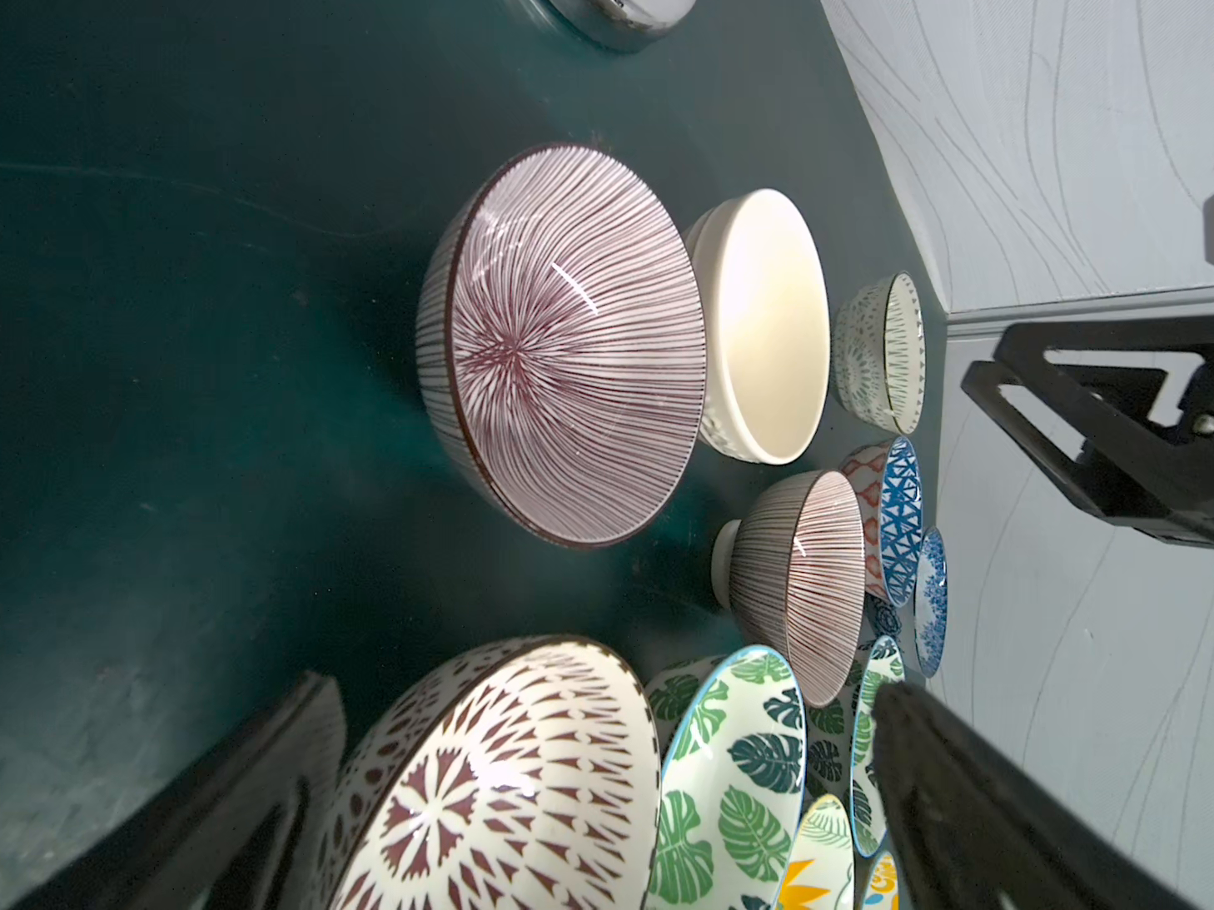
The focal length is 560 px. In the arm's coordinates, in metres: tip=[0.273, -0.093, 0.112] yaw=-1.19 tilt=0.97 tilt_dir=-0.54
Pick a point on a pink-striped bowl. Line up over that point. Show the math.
Pink-striped bowl: at (562, 315)
Spot straight below the gripper: (344, 598)
Error right in the image ~ 0.072 m
Error up in the image ~ 0.084 m
Image right, in the arm's axes = (cos(yaw), sin(yaw)) = (cos(-1.19), sin(-1.19)) = (0.372, -0.928)
Image up, in the arm's axes = (-sin(yaw), cos(yaw)) = (0.928, 0.372)
Move = error right * image right + error up * image up = 0.072 * (0.372, -0.928) + 0.084 * (0.928, 0.372) = (0.105, -0.036) m
Goal = tip + move = (0.273, -0.093) + (0.105, -0.036) = (0.378, -0.129) m
Length of the move = sqrt(0.105**2 + (-0.036)**2) = 0.111 m
Lined up before moving (within 0.02 m)? 0.111 >= 0.02, so no
